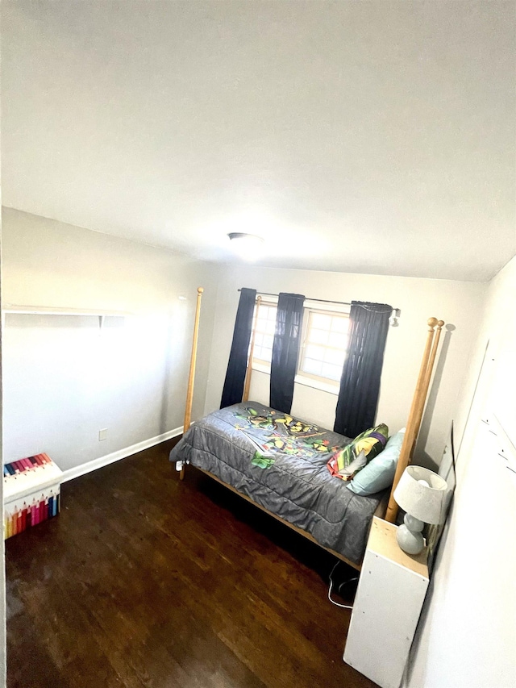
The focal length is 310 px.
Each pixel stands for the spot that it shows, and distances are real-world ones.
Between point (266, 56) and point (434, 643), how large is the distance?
1828mm

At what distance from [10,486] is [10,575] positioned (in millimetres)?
563

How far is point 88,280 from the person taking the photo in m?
2.68

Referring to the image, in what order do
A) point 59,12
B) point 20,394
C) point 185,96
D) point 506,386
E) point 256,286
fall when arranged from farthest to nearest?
1. point 256,286
2. point 20,394
3. point 506,386
4. point 185,96
5. point 59,12

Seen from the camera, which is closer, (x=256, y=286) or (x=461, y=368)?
(x=461, y=368)

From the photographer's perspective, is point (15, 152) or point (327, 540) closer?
point (15, 152)

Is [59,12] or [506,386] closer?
[59,12]

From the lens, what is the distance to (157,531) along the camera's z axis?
2.46 metres

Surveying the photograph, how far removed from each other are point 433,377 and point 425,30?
276 cm

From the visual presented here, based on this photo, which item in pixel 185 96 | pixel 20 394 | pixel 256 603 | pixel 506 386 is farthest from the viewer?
pixel 20 394

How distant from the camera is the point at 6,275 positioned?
228cm

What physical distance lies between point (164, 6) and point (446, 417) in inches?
122

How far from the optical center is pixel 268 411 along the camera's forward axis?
11.7 ft

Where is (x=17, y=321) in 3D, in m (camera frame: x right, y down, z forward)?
(-1.81, -0.17, 2.32)

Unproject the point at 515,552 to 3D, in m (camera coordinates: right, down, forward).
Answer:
(0.55, 0.44, 0.65)

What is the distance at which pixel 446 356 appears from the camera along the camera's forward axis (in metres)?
2.69

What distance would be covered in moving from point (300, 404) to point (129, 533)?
2.06 meters

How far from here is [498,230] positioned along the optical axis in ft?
3.91

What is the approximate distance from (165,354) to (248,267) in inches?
57.4

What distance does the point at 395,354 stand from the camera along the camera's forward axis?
2938mm

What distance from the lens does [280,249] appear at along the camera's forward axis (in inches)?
92.2

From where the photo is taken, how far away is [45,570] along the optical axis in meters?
2.03

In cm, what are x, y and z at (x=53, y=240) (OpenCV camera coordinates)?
(-160, -81, 241)
